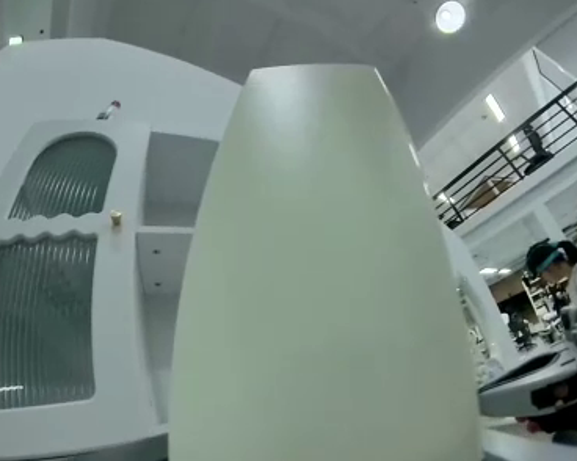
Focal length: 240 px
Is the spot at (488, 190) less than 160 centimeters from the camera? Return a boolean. false
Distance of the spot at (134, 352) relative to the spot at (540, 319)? 670 centimeters
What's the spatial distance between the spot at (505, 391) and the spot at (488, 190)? 484 centimeters
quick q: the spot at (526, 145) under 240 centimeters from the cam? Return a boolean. false
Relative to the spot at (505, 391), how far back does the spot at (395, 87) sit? 385 centimeters
